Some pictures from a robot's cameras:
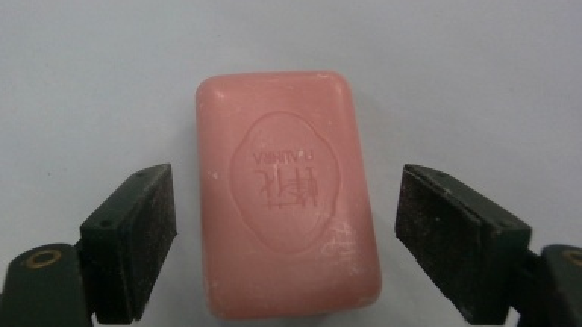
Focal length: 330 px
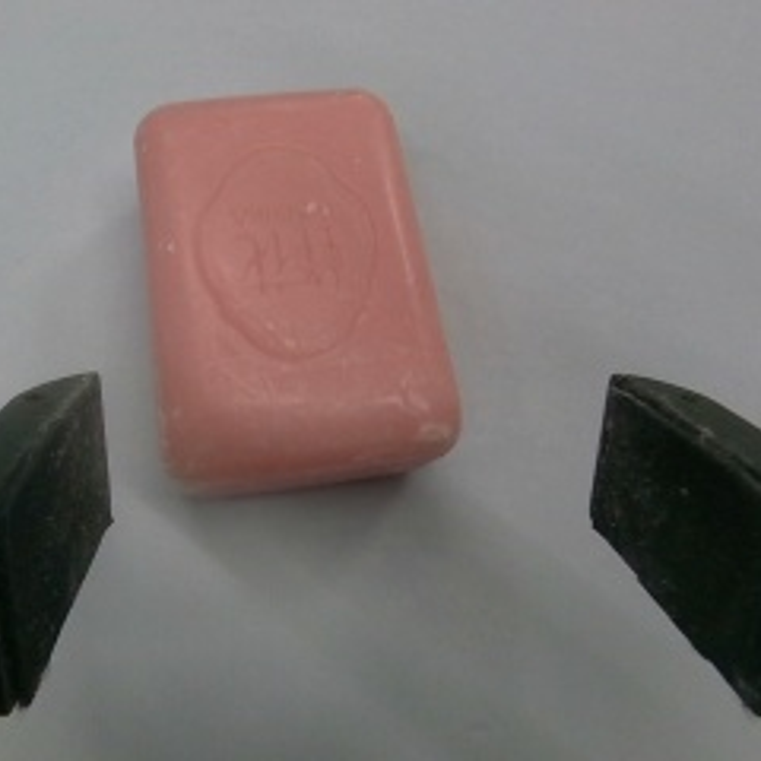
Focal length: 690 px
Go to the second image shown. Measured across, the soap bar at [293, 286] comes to 1.9 inches.
